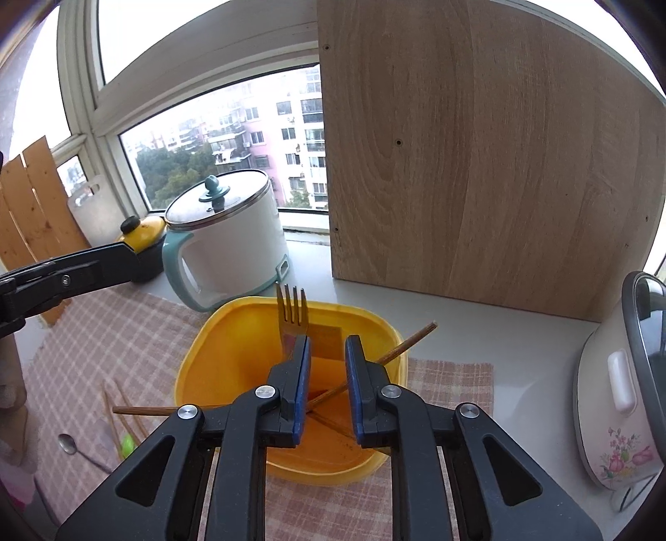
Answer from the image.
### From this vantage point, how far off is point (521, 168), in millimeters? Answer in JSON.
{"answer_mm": 209}

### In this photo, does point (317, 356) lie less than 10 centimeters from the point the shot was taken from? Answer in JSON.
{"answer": false}

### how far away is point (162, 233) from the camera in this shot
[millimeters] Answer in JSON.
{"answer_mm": 432}

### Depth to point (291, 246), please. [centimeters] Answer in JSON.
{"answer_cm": 47.3}

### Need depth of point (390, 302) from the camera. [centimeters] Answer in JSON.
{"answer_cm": 35.5}

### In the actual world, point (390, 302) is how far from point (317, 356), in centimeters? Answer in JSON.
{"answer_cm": 16.7}

